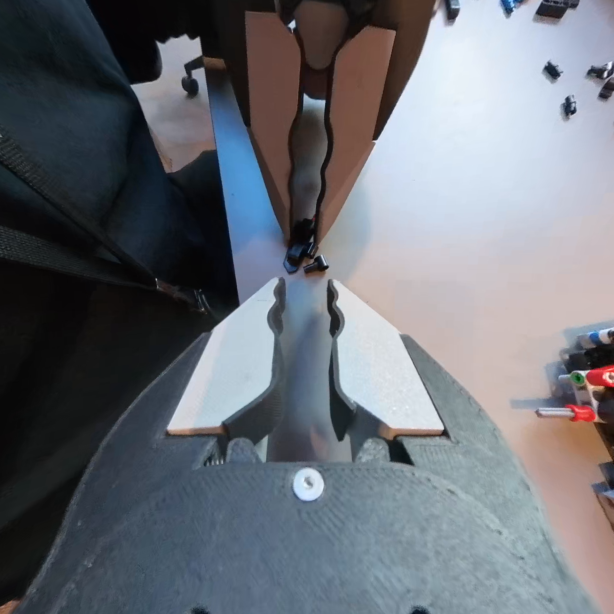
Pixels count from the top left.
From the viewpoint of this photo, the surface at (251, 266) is 17 centimeters away.
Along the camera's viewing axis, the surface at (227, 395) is 7 centimeters out.
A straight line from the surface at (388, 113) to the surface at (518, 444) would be 18 centimeters long.
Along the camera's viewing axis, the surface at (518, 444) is 14 centimeters out.
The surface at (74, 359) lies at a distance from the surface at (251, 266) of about 10 centimeters.
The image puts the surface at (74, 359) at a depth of 12 centimeters.
